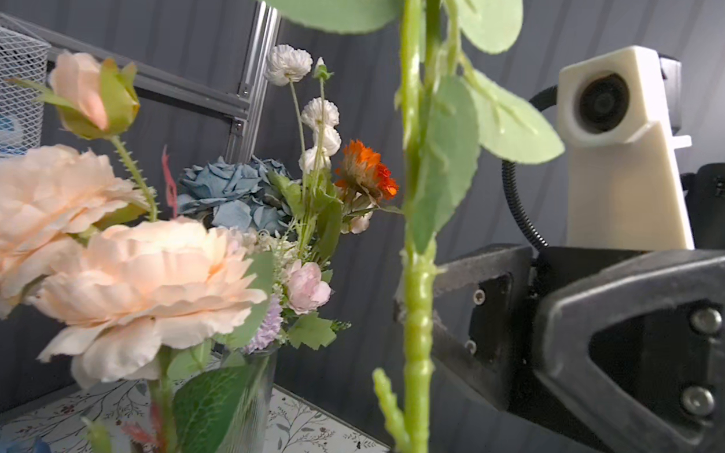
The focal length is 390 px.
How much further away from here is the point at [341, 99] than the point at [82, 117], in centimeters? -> 54.7
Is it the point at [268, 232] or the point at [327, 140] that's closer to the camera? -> point at [268, 232]
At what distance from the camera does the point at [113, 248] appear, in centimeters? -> 14.7
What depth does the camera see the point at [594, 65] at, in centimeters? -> 14.5
